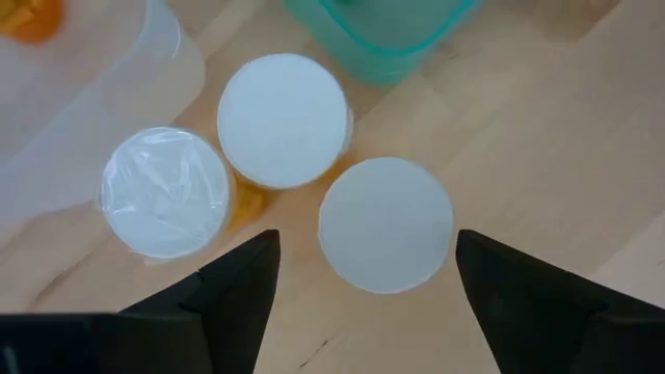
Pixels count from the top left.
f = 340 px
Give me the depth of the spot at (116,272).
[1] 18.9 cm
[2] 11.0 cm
[1]
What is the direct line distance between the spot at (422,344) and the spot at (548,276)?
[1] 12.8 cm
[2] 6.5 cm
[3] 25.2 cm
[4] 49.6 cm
[1]
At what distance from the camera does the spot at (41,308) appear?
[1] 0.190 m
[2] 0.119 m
[1]
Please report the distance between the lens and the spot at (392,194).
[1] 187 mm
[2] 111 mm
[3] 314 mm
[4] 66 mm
[2]
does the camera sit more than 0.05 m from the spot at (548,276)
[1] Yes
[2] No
[1]
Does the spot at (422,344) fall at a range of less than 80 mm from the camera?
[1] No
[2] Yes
[1]
